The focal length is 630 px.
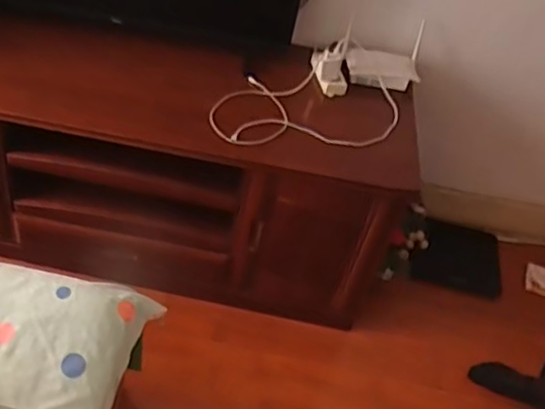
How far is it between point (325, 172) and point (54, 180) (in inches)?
27.61

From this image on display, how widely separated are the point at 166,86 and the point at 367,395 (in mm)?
948

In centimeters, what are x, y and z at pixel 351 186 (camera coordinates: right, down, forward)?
(17.0, -4.0, 143.7)

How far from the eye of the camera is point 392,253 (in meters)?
1.849

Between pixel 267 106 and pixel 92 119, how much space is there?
0.432 m

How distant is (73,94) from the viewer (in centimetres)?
143.4

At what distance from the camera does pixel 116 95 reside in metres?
1.476

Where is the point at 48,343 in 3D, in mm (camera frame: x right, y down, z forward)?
(-408, 255, 1098)

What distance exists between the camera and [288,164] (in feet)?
4.748

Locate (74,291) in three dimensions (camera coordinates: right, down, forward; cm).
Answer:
(-39.1, 17.2, 119.7)

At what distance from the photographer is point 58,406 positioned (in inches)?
40.53

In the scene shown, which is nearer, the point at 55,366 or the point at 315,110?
the point at 55,366

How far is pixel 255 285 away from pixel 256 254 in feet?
0.354

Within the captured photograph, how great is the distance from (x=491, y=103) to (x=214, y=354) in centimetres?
105.3

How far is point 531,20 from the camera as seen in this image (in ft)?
5.733

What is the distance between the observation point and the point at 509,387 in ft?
5.650

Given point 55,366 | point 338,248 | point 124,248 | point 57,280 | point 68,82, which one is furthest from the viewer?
point 124,248

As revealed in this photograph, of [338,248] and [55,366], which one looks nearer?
[55,366]

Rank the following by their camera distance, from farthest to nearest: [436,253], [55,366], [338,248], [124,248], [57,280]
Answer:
[436,253] → [124,248] → [338,248] → [57,280] → [55,366]

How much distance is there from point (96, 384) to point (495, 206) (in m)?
1.412

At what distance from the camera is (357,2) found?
1647 mm

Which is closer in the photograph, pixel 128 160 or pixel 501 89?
pixel 128 160

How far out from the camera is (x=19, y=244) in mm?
1721
